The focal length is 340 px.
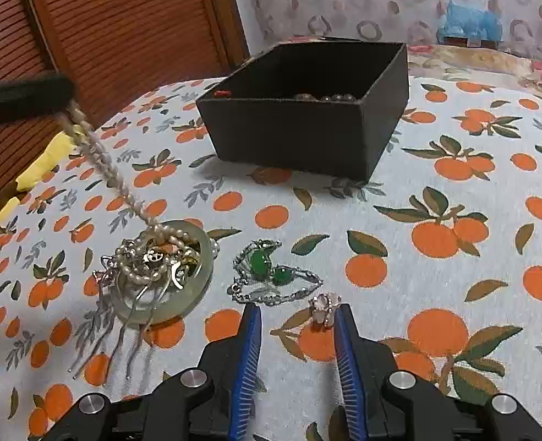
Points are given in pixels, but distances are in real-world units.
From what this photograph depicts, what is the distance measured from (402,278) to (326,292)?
39 mm

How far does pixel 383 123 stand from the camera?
216 millimetres

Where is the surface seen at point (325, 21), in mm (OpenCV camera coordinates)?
(327, -1286, 1901)

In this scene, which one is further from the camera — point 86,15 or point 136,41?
point 136,41

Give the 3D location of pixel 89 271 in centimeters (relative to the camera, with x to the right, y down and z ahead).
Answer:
(-13.4, 3.6, 22.2)

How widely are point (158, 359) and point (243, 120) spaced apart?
0.16 meters

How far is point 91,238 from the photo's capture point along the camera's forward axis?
0.25 meters

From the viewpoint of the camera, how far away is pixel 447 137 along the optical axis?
0.750 ft

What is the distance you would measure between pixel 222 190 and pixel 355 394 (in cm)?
19.2

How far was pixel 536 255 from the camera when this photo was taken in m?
0.14

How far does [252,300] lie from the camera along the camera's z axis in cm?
17.1

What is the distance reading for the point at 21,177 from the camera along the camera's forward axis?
572 millimetres

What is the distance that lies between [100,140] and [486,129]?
44.3 cm

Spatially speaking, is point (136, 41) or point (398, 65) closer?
point (398, 65)

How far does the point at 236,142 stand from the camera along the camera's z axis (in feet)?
0.82

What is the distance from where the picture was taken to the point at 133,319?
180 mm

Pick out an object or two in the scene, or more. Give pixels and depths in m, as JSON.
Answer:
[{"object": "open black cardboard box", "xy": [315, 113], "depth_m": 0.194}]

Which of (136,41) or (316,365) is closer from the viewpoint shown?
(316,365)
